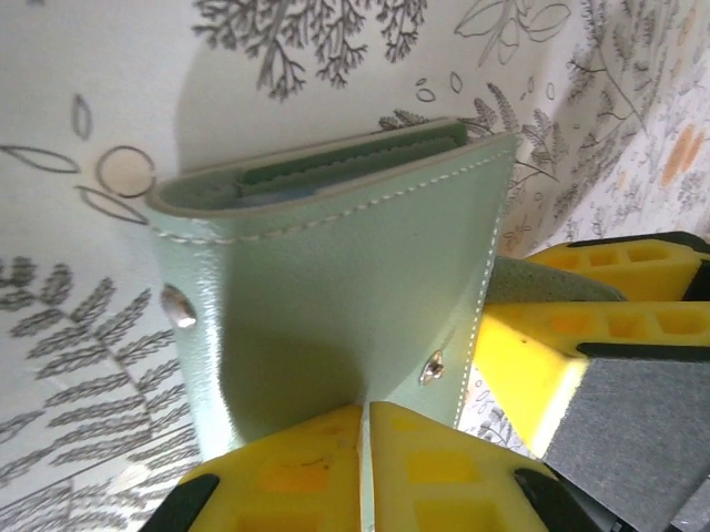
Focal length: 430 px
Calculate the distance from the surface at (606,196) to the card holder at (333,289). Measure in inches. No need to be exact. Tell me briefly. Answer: About 7 in.
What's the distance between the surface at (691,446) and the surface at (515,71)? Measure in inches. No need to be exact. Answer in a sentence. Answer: That's roughly 4 in.
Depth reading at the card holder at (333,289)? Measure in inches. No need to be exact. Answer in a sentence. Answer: It's roughly 3 in from the lens.
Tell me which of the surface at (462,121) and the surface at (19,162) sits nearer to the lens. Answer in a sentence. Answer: The surface at (19,162) is closest.
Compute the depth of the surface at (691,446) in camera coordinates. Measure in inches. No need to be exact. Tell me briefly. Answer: Around 4 in.
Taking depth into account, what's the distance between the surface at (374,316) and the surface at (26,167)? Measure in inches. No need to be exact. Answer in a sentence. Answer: They're about 2 in apart.
